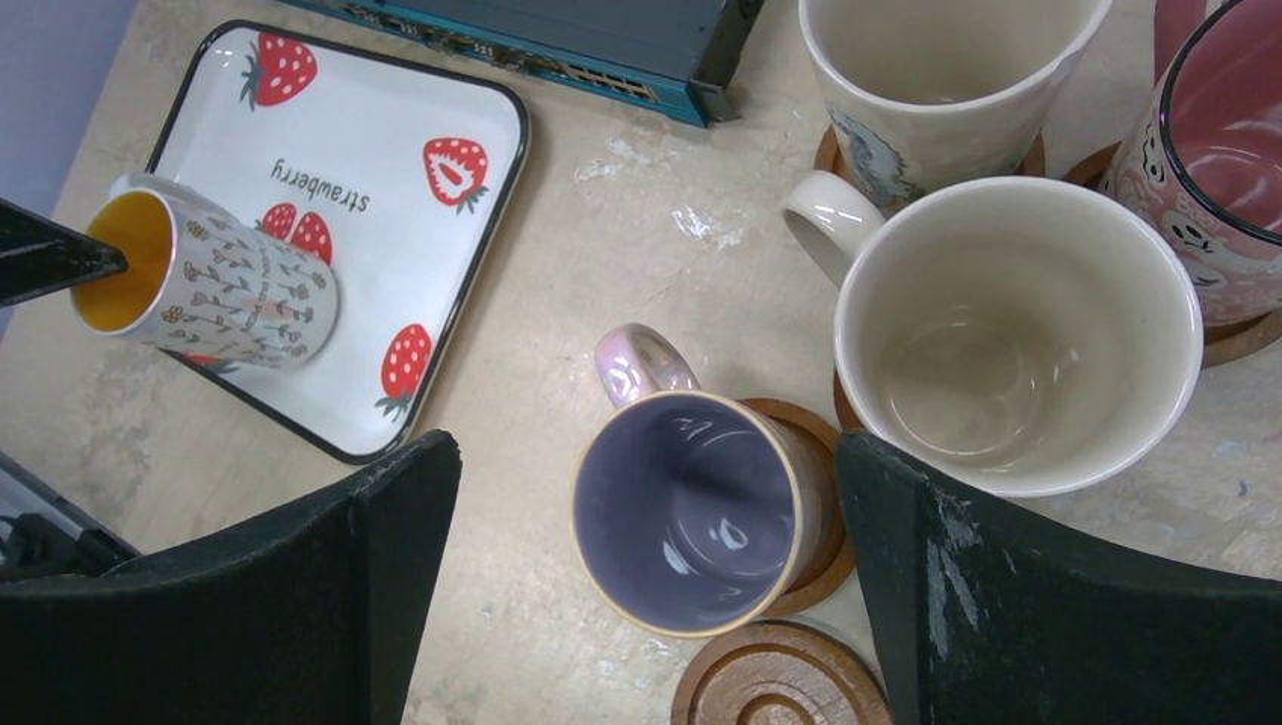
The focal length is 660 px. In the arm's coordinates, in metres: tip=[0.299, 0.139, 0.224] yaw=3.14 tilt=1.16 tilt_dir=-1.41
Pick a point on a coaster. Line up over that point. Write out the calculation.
Coaster: pixel (771, 672)
Where the gripper would land: (790, 487)
Gap right in the picture ≈ -0.016 m
Gap up in the picture ≈ -0.088 m
Picture right, in the arm's axes = (cos(yaw), sin(yaw)) = (cos(3.14), sin(3.14)) = (-1.000, 0.002)
Picture up, in the arm's axes = (-sin(yaw), cos(yaw)) = (-0.002, -1.000)
Move = gap right × picture right + gap up × picture up = -0.016 × (-1.000, 0.002) + (-0.088) × (-0.002, -1.000) = (0.016, 0.088) m
Goal = tip + move = (0.299, 0.139) + (0.016, 0.088) = (0.315, 0.227) m
Distance to move = √(0.016² + 0.088²) = 0.089 m
Lined up before moving (within 0.02 m)? 0.089 ≥ 0.02, so no
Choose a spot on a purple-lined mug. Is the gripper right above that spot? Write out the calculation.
Purple-lined mug: pixel (700, 517)
Where the gripper would land: (790, 487)
Gap right in the picture ≈ -0.047 m
Gap up in the picture ≈ -0.013 m
Picture right, in the arm's axes = (cos(yaw), sin(yaw)) = (cos(3.14), sin(3.14)) = (-1.000, 0.002)
Picture up, in the arm's axes = (-sin(yaw), cos(yaw)) = (-0.002, -1.000)
Move = gap right × picture right + gap up × picture up = -0.047 × (-1.000, 0.002) + (-0.013) × (-0.002, -1.000) = (0.047, 0.013) m
Goal = tip + move = (0.299, 0.139) + (0.047, 0.013) = (0.346, 0.152) m
Distance to move = √(0.047² + 0.013²) = 0.049 m
Lined up (within 0.02 m)? 0.049 ≥ 0.02, so no
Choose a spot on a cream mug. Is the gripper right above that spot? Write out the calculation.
Cream mug: pixel (1016, 325)
Where the gripper would land: (790, 487)
Gap right in the picture ≈ 0.105 m
Gap up in the picture ≈ 0.064 m
Picture right, in the arm's axes = (cos(yaw), sin(yaw)) = (cos(3.14), sin(3.14)) = (-1.000, 0.002)
Picture up, in the arm's axes = (-sin(yaw), cos(yaw)) = (-0.002, -1.000)
Move = gap right × picture right + gap up × picture up = 0.105 × (-1.000, 0.002) + 0.064 × (-0.002, -1.000) = (-0.105, -0.064) m
Goal = tip + move = (0.299, 0.139) + (-0.105, -0.064) = (0.194, 0.075) m
Distance to move = √((-0.105)² + (-0.064)²) = 0.123 m
Lined up (within 0.02 m)? 0.123 ≥ 0.02, so no
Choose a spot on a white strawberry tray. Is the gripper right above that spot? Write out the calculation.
White strawberry tray: pixel (354, 147)
Where the gripper would land: (790, 487)
Gap right in the picture ≈ -0.302 m
Gap up in the picture ≈ 0.256 m
Picture right, in the arm's axes = (cos(yaw), sin(yaw)) = (cos(3.14), sin(3.14)) = (-1.000, 0.002)
Picture up, in the arm's axes = (-sin(yaw), cos(yaw)) = (-0.002, -1.000)
Move = gap right × picture right + gap up × picture up = -0.302 × (-1.000, 0.002) + 0.256 × (-0.002, -1.000) = (0.301, -0.257) m
Goal = tip + move = (0.299, 0.139) + (0.301, -0.257) = (0.600, -0.118) m
Distance to move = √(0.301² + (-0.257)²) = 0.396 m
Lined up (within 0.02 m)? 0.396 ≥ 0.02, so no
